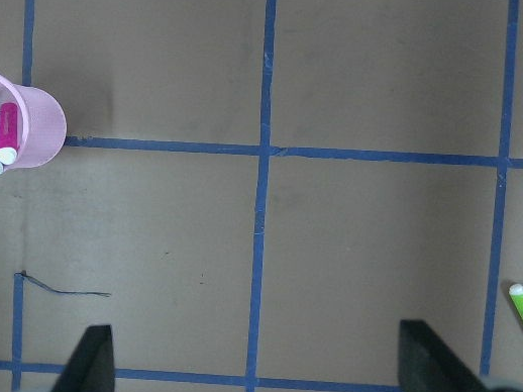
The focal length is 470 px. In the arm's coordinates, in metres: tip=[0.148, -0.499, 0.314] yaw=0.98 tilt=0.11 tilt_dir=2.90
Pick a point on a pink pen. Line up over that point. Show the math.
Pink pen: at (8, 118)
Where the gripper would land: (243, 224)
Error right in the image ≈ -0.199 m
Error up in the image ≈ 0.103 m
Image right, in the arm's axes = (cos(yaw), sin(yaw)) = (cos(0.98), sin(0.98)) = (0.557, 0.830)
Image up, in the arm's axes = (-sin(yaw), cos(yaw)) = (-0.830, 0.557)
Move = error right × image right + error up × image up = -0.199 × (0.557, 0.830) + 0.103 × (-0.830, 0.557) = (-0.196, -0.108) m
Target = tip + move = (0.148, -0.499) + (-0.196, -0.108) = (-0.048, -0.607) m
Length of the move = √((-0.196)² + (-0.108)²) = 0.224 m
Already lined up (within 0.02 m)? 0.224 ≥ 0.02, so no
